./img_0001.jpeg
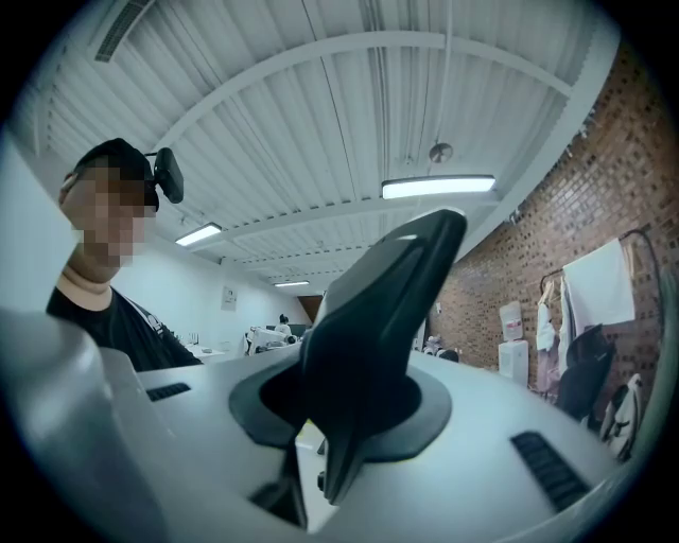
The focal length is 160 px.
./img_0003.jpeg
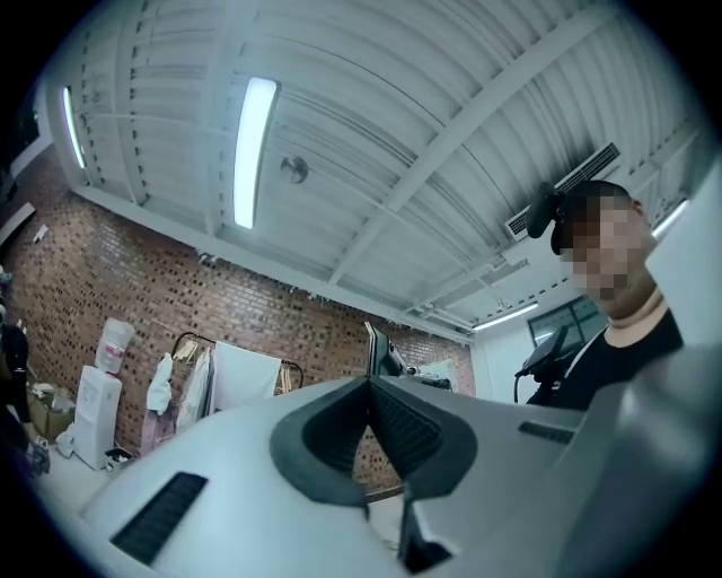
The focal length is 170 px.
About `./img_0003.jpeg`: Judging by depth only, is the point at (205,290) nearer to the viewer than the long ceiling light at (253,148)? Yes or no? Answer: no
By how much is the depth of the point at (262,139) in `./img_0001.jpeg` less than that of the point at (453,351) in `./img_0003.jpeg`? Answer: 2.00 metres
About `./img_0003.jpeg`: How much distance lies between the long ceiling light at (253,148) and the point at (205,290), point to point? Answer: approx. 1.51 metres
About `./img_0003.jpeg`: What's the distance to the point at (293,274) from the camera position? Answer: approx. 2.12 metres
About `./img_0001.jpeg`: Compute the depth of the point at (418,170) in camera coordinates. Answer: approx. 1.59 metres
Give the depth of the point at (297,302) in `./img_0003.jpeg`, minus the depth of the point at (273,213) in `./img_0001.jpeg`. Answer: -0.31 metres
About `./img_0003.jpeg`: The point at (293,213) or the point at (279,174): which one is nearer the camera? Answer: the point at (279,174)
